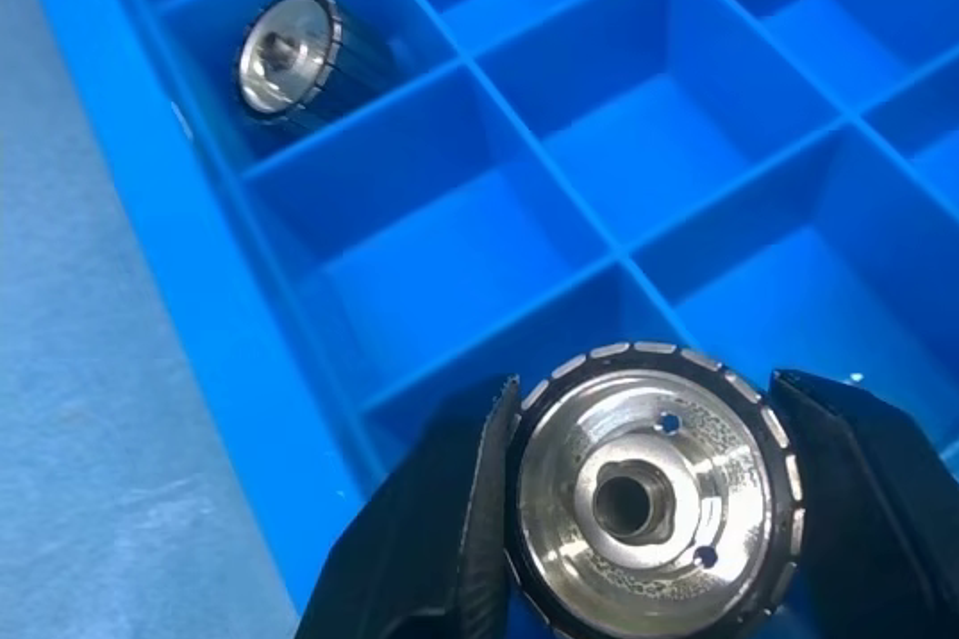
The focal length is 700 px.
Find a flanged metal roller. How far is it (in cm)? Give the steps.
Pixel: (656, 516)
Edges: (509, 506), (800, 506)
Apparent size = 800 - 509 = 291 px
Real size ≈ 3.7 cm
Depth = focal length · real size / apparent size = 700 · 3.7 / 291 = 8.9 cm
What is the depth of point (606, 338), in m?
0.137
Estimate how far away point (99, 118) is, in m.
0.128
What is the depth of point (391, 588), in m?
0.063
